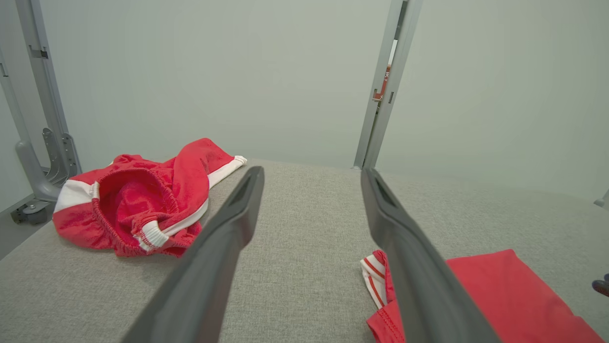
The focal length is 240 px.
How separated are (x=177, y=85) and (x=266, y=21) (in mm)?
329

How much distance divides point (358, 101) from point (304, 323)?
0.65 metres

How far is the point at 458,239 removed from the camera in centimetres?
33.2

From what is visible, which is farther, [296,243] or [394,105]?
[394,105]

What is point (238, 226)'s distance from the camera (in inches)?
3.13

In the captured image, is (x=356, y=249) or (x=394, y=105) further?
(x=394, y=105)

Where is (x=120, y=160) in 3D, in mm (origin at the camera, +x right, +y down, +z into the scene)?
(-292, -17, 373)

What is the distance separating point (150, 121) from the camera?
0.77 metres

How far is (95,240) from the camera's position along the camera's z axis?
0.25 metres

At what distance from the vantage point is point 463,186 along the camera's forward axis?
1.678 feet

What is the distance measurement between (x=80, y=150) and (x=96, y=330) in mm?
897

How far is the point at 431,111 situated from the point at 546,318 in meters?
0.64

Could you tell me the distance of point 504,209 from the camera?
1.421ft

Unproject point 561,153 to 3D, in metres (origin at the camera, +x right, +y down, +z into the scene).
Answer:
(0.913, -0.062, 0.810)

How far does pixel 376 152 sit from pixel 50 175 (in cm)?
117.0

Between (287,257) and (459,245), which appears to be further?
(459,245)

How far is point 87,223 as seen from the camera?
255mm

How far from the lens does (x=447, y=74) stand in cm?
69.8

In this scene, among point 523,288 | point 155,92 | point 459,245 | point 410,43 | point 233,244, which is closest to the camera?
point 233,244

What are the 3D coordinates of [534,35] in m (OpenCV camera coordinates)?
(0.663, -0.391, 0.644)

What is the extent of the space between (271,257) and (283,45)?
23.72 inches

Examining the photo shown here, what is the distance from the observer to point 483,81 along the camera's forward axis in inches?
27.74

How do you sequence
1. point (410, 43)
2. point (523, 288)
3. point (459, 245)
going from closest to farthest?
1. point (523, 288)
2. point (459, 245)
3. point (410, 43)
